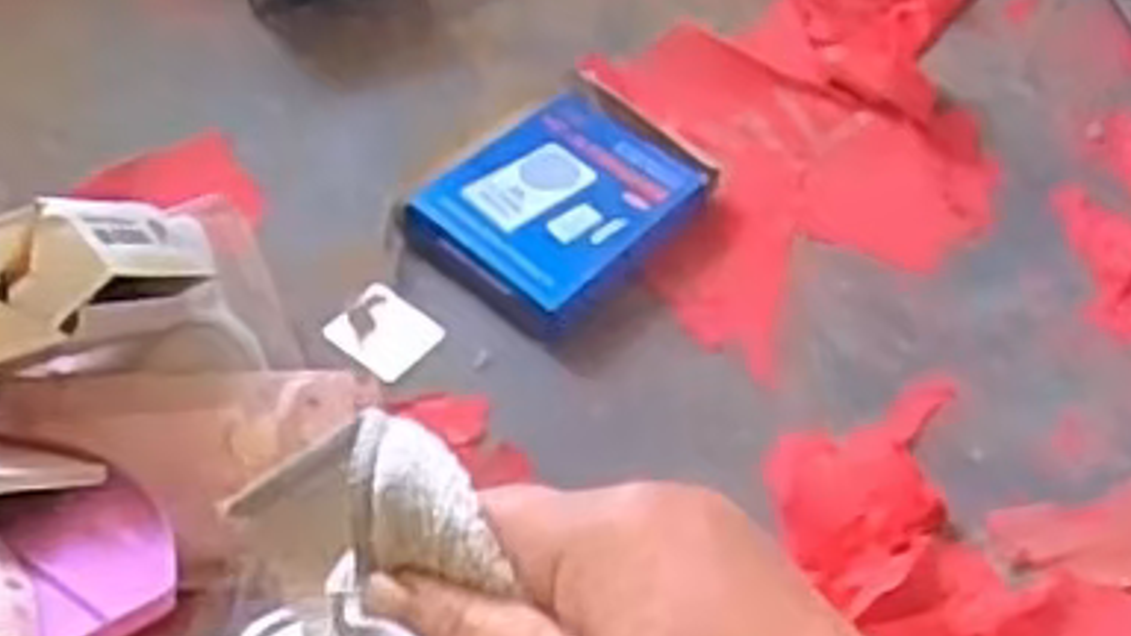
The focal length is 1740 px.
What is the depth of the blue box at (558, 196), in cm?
100.0
